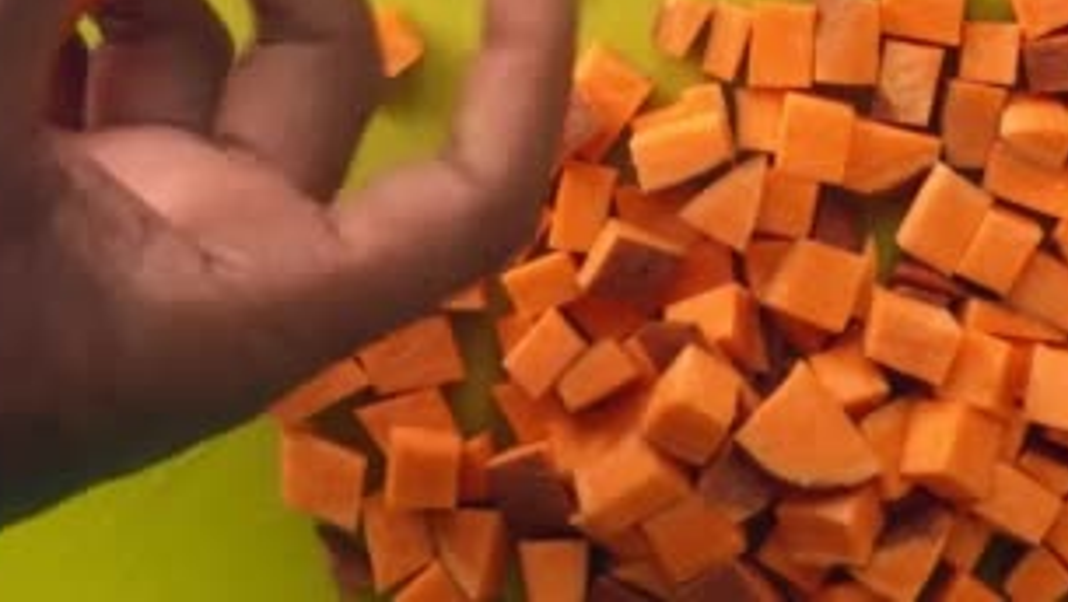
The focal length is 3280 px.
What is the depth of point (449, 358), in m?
0.684
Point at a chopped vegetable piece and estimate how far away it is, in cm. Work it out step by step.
Position in the image: (807, 435)
Opposite edges: (758, 407), (870, 477)
Apparent size = √((870 − 758)² + (477 − 407)²) = 132 px
Real size ≈ 2.7 cm
Distance from the camera = focal length × real size ÷ apparent size = 3280 × 2.7 ÷ 132 = 67.1 cm
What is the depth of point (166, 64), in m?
0.565
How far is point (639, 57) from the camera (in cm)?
69.6
